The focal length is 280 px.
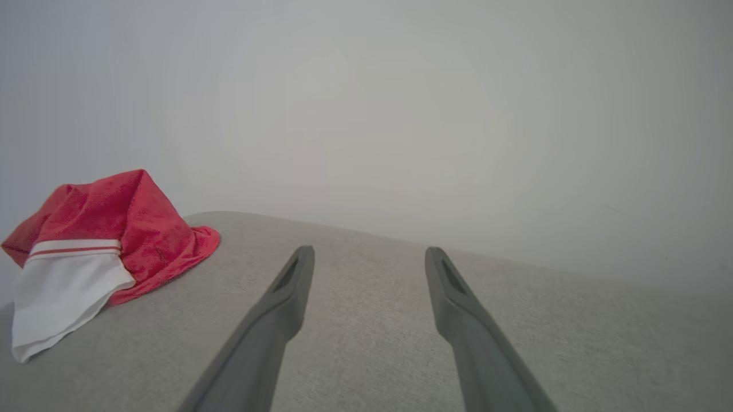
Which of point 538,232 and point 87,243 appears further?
point 538,232

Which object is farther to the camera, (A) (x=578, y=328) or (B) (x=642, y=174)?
(B) (x=642, y=174)

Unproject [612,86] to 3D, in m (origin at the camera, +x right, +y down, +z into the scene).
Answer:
(0.293, -0.141, 0.321)

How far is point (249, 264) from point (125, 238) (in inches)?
6.00

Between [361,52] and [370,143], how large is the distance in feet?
0.47

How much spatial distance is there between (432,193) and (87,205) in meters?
0.47

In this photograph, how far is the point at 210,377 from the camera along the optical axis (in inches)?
2.25

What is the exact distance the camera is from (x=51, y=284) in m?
0.29

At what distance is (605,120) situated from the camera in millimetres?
338

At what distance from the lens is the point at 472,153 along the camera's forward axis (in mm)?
431

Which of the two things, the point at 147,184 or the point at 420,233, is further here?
the point at 420,233

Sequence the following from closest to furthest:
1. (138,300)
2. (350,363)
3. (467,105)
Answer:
1. (350,363)
2. (138,300)
3. (467,105)

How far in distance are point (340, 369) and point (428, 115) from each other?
14.37 inches

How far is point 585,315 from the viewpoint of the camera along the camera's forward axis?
25.5 centimetres

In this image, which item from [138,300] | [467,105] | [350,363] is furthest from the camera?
[467,105]

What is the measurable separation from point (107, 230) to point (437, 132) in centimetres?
46.2

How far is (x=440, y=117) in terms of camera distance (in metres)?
0.43

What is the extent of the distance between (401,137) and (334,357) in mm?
352

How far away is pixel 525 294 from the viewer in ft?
0.93

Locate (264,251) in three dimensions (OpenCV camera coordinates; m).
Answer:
(-0.133, 0.062, 0.380)

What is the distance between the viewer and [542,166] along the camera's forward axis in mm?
392

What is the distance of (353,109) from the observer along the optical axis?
0.49 metres

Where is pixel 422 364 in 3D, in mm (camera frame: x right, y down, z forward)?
(45, 123, 218)
